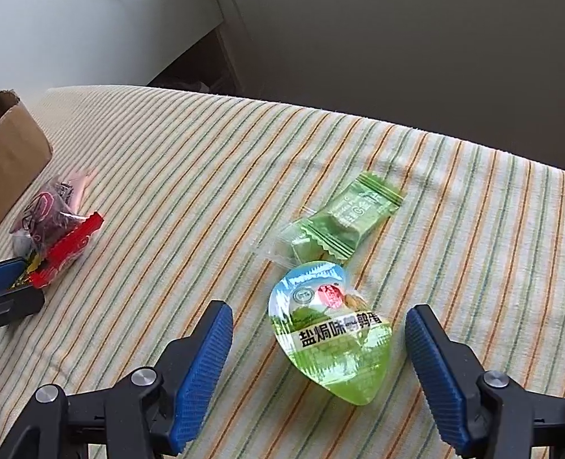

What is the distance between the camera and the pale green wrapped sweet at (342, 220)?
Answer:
14.1 cm.
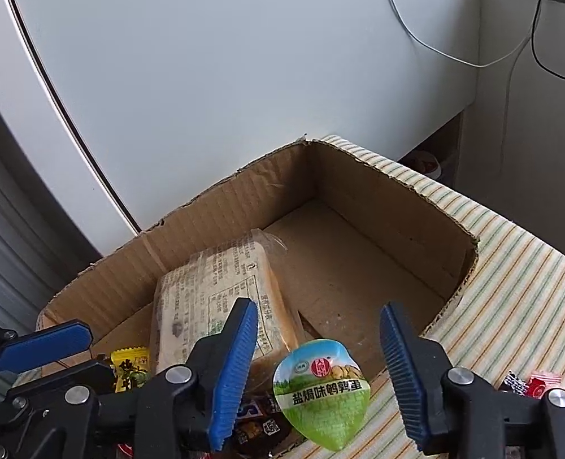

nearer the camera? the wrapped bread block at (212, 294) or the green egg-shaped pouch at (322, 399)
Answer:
The green egg-shaped pouch.
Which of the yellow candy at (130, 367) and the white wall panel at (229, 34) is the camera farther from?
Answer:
The white wall panel.
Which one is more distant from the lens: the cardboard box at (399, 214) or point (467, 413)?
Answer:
The cardboard box at (399, 214).
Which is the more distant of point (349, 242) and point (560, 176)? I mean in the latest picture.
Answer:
Point (560, 176).
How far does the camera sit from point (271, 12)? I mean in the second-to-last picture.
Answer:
55.3 cm.
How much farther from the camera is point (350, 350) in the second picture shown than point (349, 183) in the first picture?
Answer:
4.4 cm.
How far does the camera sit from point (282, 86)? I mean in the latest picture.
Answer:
31.8 cm.
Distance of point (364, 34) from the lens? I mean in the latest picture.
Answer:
33.9 cm.
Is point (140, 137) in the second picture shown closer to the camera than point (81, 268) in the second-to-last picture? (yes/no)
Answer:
No.
